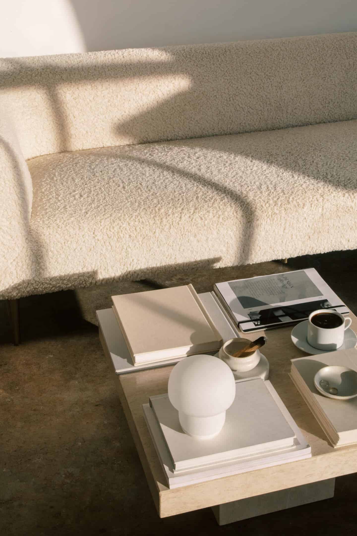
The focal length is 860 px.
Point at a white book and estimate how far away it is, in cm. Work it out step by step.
Position in the image: (231, 464)
Edge pixels: (159, 457), (310, 446)
Apparent span = sqrt((310 - 159)^2 + (457 - 446)^2) = 151 px
Physical span ≈ 28.2 cm
Depth = focal length * physical span / apparent span = 860 * 28.2 / 151 = 160.6 cm
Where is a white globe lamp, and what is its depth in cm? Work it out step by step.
Position in the image: (201, 394)
Edge pixels: (201, 354), (202, 438)
Apparent span = sqrt((202 - 201)^2 + (438 - 354)^2) = 84 px
Physical span ≈ 15.4 cm
Depth = focal length * physical span / apparent span = 860 * 15.4 / 84 = 157.7 cm
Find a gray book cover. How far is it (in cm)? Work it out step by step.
Position in the image: (236, 431)
Edge pixels: (164, 439), (285, 418)
Apparent span = sqrt((285 - 164)^2 + (439 - 418)^2) = 123 px
Physical span ≈ 23.4 cm
Depth = focal length * physical span / apparent span = 860 * 23.4 / 123 = 163.6 cm
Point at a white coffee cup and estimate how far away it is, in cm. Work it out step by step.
Position in the image: (327, 333)
Edge pixels: (307, 341), (351, 320)
Apparent span = sqrt((351 - 307)^2 + (341 - 320)^2) = 49 px
Physical span ≈ 10.7 cm
Depth = focal length * physical span / apparent span = 860 * 10.7 / 49 = 187.8 cm
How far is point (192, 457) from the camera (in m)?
1.588
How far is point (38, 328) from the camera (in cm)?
275.7
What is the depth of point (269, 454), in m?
1.619
